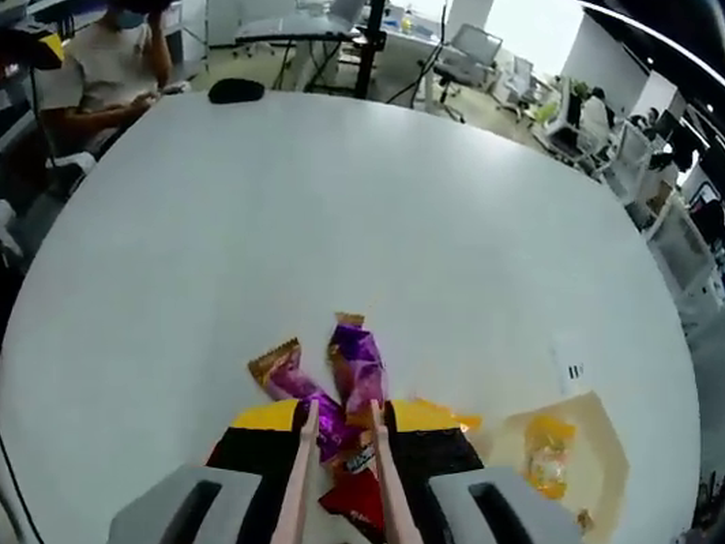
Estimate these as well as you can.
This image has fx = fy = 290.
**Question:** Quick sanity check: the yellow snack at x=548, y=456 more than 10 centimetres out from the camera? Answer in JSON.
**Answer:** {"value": true}

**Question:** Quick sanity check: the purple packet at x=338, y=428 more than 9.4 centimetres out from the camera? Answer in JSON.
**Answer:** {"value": true}

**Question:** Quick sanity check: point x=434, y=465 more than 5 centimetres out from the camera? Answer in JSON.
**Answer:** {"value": true}

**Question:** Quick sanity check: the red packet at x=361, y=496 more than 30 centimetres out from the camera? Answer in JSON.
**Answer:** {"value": false}

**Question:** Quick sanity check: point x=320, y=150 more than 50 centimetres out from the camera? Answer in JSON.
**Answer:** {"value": false}

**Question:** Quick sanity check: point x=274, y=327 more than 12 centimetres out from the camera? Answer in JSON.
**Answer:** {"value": true}

